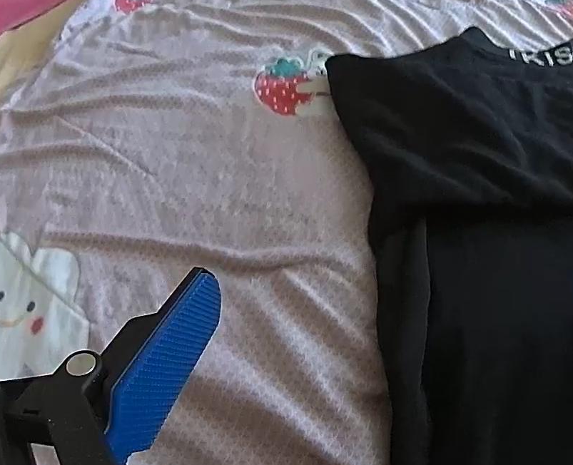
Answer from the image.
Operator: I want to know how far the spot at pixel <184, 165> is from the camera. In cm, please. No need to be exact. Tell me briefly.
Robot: 31cm.
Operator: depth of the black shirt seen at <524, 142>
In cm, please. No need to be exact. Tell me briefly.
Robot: Somewhere near 27cm.
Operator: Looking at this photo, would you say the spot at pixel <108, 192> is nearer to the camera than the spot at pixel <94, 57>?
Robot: Yes
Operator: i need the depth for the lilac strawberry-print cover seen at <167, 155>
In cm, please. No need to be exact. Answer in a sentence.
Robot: I'd estimate 32cm.
